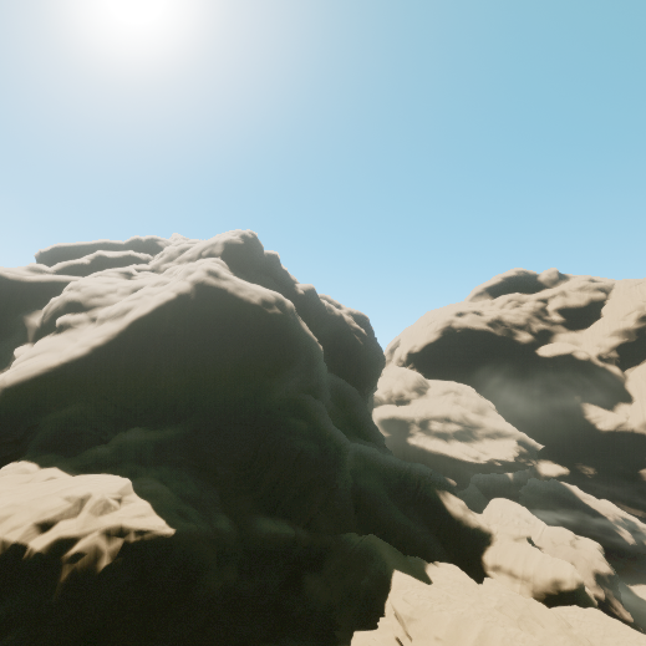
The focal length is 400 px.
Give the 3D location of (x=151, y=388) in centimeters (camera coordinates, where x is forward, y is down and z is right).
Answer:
(2685, 453, -1172)

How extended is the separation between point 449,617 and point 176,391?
2018cm

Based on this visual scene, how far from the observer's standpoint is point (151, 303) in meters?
28.7

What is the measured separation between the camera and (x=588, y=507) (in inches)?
2616

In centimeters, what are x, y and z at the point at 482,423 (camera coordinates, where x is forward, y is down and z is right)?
(7434, 1880, 2944)

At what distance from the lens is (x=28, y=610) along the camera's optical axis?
1226 centimetres

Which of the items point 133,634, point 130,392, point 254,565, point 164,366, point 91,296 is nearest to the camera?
point 133,634

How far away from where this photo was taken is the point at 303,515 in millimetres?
23798

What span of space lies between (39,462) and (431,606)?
1840 centimetres

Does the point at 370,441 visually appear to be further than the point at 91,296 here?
Yes

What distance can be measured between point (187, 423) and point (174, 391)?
259cm

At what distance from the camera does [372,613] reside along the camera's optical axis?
17.1 metres

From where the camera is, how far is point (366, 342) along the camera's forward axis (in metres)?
58.7

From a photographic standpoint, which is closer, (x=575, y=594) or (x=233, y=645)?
(x=233, y=645)

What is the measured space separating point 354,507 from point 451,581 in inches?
453

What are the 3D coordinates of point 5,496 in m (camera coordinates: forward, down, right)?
(15.67, 6.97, -12.75)

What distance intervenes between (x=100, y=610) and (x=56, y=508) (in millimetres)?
4201

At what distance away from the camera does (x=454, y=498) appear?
1446 inches

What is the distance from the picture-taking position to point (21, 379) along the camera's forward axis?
72.4 feet

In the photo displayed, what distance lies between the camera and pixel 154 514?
16691mm

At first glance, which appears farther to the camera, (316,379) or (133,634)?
(316,379)

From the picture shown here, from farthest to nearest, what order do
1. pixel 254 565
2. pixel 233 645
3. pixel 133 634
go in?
pixel 254 565, pixel 233 645, pixel 133 634

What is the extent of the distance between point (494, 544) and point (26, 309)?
4422cm
